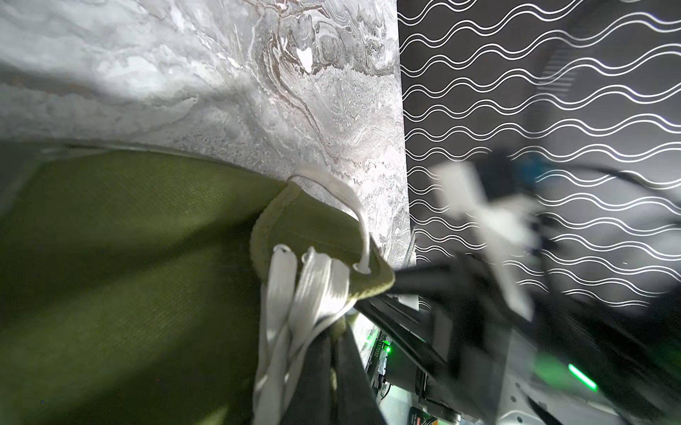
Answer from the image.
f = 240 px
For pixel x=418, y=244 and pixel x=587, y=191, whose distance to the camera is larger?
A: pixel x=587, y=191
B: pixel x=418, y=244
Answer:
B
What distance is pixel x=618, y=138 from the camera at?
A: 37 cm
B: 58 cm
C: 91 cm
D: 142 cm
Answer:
A
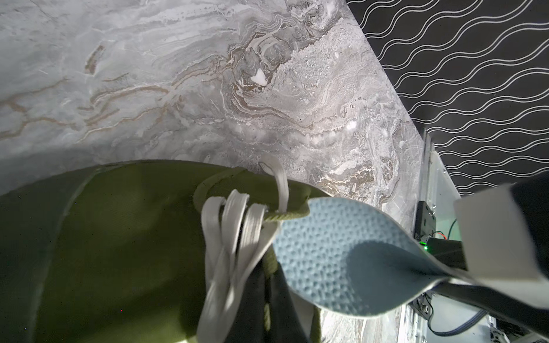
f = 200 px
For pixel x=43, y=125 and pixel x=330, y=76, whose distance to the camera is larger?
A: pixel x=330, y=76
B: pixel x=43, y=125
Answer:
A
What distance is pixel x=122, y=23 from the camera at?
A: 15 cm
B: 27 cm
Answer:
A
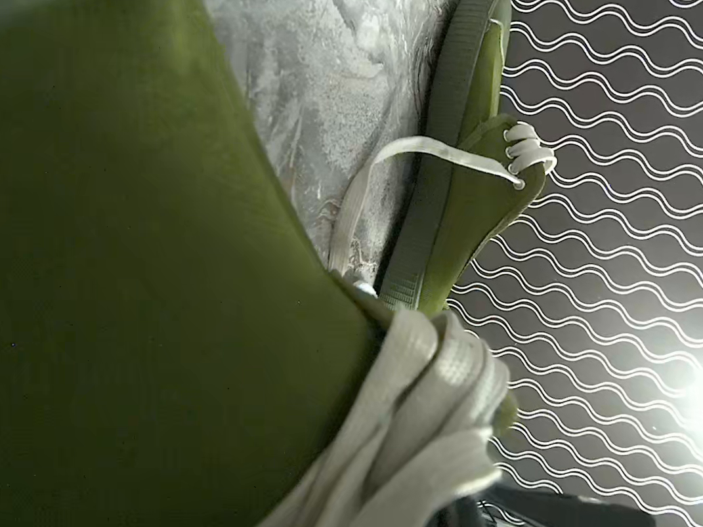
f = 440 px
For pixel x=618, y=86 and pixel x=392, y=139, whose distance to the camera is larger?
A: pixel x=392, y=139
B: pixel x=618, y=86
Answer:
B
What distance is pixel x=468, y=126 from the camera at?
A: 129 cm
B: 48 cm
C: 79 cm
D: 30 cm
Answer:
D
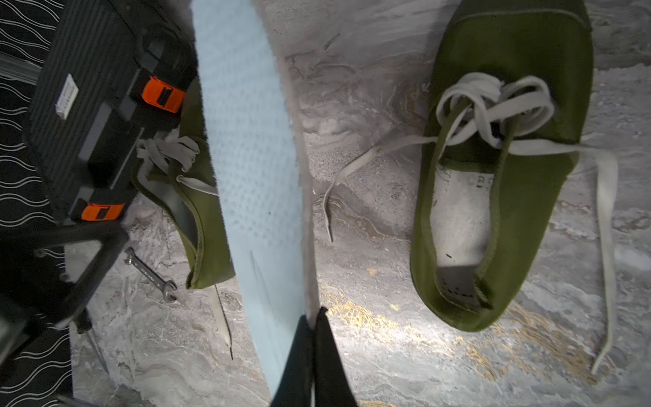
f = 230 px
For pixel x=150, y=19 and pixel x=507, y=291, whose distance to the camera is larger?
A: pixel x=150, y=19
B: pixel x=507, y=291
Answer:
A
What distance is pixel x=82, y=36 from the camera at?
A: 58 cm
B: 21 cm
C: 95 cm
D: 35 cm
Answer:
D
